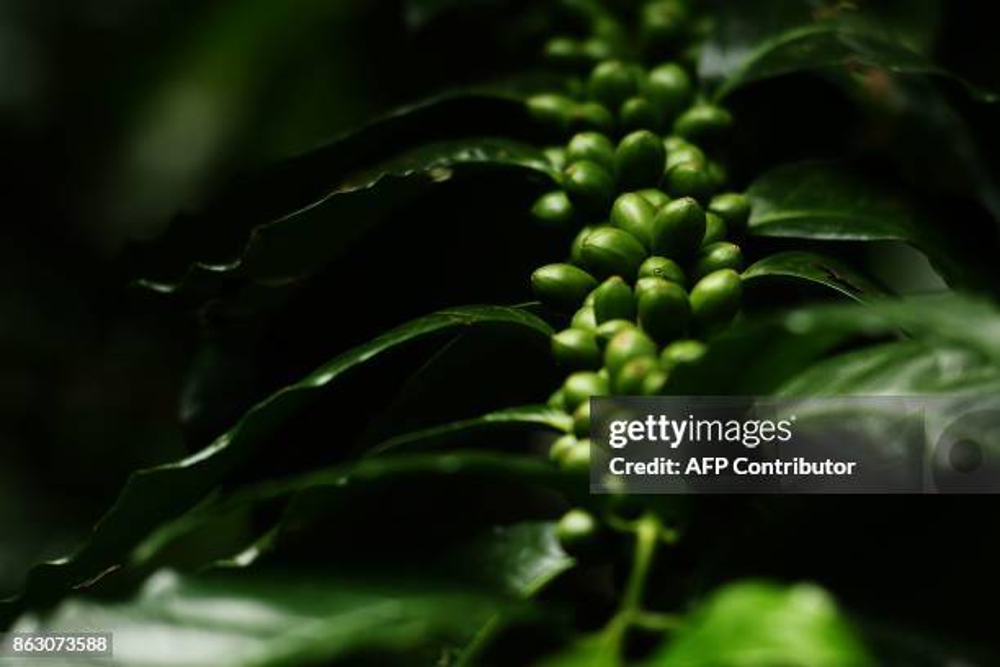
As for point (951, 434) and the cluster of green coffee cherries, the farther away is the cluster of green coffee cherries.
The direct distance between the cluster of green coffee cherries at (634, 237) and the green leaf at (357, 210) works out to 0.068m.
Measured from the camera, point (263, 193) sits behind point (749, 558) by 0.130m.
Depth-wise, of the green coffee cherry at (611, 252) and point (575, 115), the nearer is the green coffee cherry at (611, 252).
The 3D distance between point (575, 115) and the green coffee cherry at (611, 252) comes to 0.077m.
